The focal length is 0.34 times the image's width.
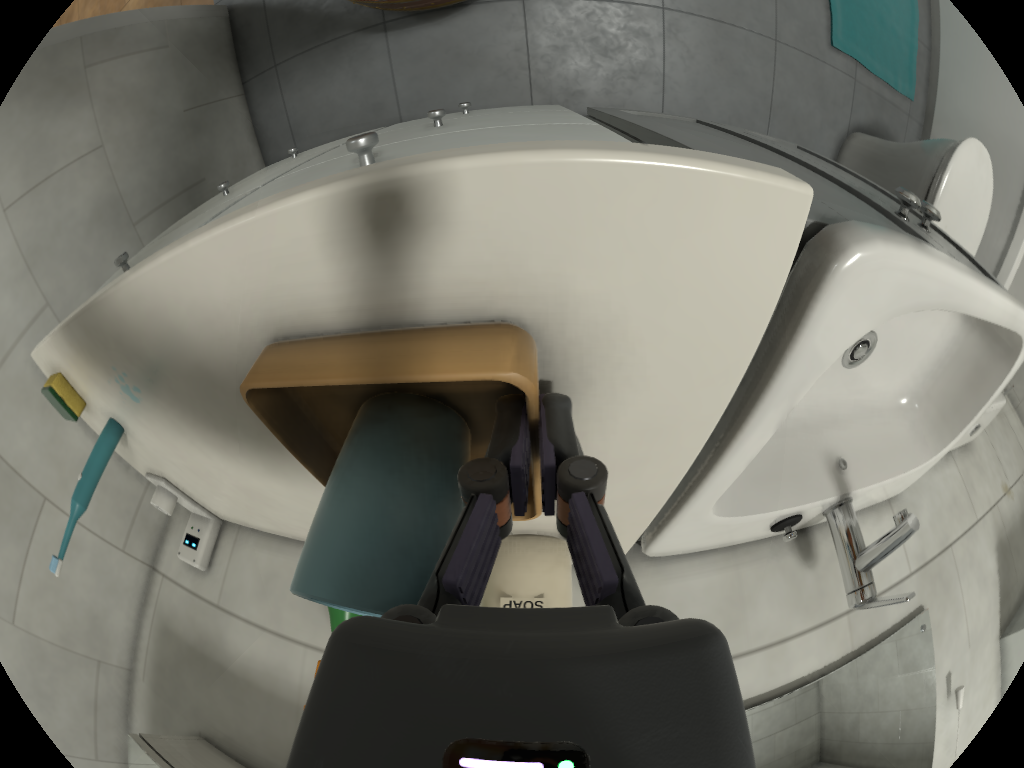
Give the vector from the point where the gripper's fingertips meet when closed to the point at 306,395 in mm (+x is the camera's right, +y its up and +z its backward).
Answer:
(-116, 15, -27)

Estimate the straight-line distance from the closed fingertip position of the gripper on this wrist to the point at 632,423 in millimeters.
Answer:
67

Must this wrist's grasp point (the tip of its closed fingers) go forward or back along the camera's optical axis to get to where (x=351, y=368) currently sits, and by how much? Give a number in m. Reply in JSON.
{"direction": "back", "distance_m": 0.019}

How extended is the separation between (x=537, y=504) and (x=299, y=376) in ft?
0.44

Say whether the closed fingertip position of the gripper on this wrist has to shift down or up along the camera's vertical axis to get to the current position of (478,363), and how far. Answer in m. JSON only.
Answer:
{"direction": "up", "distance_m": 0.028}

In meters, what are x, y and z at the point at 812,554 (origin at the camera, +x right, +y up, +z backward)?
(0.457, -0.259, -0.349)

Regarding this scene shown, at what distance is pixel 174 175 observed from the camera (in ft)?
1.38

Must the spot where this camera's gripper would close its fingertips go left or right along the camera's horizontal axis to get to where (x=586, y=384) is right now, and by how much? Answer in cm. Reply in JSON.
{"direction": "right", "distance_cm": 2.4}

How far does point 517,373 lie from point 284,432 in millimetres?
126

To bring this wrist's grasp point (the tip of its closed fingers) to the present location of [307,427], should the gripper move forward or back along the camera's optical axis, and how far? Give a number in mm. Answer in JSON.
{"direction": "forward", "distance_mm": 36}

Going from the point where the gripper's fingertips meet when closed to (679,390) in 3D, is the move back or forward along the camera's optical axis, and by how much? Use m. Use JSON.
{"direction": "forward", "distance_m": 0.020}

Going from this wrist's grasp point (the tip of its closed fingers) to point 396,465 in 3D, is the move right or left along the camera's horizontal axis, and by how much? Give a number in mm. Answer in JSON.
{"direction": "left", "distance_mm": 53}

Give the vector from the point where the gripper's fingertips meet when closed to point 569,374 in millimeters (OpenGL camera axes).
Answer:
(16, 25, -15)

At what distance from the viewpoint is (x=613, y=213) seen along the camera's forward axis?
9.6 cm

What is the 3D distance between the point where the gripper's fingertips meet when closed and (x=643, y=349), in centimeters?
5.7

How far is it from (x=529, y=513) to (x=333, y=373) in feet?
0.46

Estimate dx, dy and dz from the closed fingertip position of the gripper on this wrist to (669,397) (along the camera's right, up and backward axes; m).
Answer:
(0.068, 0.015, -0.024)

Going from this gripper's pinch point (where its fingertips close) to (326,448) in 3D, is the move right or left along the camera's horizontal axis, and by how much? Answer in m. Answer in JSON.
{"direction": "left", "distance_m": 0.119}

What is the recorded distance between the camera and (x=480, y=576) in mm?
83

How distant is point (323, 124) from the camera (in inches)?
26.16
